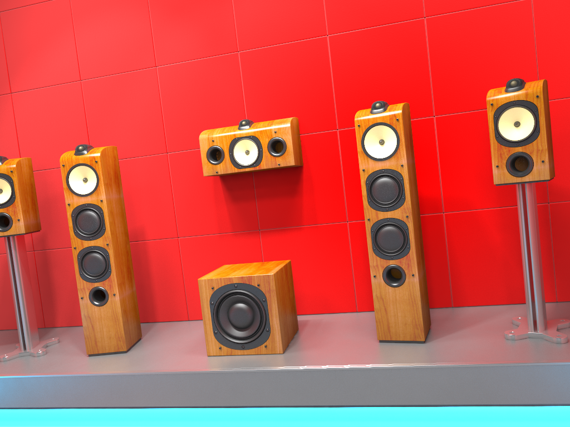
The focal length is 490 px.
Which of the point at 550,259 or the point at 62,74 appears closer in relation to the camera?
the point at 550,259

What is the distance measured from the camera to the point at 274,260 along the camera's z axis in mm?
2786

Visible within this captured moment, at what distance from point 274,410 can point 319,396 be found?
1.08 feet

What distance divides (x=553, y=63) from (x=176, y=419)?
96.0 inches

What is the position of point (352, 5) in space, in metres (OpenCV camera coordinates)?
(0.35, -1.09, 2.58)

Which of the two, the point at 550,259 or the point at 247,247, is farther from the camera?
the point at 247,247

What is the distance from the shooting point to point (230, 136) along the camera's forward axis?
2542 mm

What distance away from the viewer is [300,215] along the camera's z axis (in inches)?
108

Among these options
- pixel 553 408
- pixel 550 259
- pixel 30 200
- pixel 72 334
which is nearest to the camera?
pixel 553 408

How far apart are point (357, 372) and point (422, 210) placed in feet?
3.34

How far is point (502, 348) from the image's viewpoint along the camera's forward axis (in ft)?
6.40

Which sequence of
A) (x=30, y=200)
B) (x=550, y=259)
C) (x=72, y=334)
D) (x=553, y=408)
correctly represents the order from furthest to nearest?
(x=72, y=334) > (x=30, y=200) > (x=550, y=259) > (x=553, y=408)

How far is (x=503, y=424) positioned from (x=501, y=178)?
0.95m

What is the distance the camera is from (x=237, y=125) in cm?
261

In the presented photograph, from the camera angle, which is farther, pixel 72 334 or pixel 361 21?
pixel 72 334

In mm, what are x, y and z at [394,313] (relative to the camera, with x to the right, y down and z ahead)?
(473, 432, 2136)

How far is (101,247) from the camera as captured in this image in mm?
2415

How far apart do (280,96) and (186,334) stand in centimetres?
139

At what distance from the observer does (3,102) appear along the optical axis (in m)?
3.10

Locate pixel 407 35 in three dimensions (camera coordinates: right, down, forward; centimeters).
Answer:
(63, -91, 253)

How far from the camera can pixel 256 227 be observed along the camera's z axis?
9.16 ft

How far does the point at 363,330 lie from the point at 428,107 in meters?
1.18

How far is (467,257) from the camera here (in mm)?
2550
